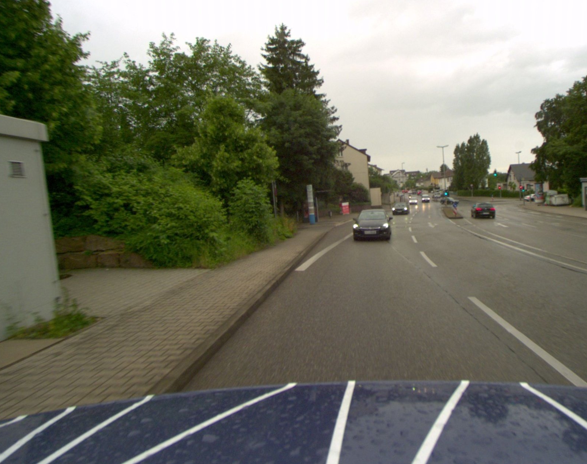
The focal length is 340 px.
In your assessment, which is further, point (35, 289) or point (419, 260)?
point (419, 260)

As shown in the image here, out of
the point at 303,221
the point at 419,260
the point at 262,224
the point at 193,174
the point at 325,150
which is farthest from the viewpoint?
the point at 303,221

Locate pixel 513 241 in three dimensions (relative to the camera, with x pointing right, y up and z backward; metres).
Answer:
(9.46, -0.45, -13.00)

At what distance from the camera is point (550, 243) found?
11.9m

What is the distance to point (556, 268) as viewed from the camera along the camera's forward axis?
7443mm

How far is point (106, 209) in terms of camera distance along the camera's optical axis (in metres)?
9.88

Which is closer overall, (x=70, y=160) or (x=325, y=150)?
(x=70, y=160)

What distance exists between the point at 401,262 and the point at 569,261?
4680mm

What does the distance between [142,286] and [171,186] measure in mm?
5277

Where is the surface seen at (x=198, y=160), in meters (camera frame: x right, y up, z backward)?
(-3.94, 3.14, -15.49)

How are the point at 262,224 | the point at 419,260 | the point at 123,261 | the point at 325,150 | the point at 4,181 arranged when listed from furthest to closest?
the point at 325,150 → the point at 262,224 → the point at 419,260 → the point at 123,261 → the point at 4,181

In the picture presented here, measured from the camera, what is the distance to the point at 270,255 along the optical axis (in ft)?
39.0

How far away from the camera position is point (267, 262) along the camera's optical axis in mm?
10416

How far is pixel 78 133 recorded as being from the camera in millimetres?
10086

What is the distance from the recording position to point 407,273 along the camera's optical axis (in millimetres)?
8069

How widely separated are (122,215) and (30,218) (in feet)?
16.1

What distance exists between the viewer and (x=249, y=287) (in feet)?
23.6

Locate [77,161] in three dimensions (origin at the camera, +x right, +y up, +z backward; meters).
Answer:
(-5.30, 1.82, -9.56)

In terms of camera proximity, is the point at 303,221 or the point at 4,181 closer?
the point at 4,181

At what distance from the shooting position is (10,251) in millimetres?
4965

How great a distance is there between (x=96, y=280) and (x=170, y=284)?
1786 mm

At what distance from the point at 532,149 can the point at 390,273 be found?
58463 millimetres

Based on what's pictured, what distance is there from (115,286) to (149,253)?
51.8 inches
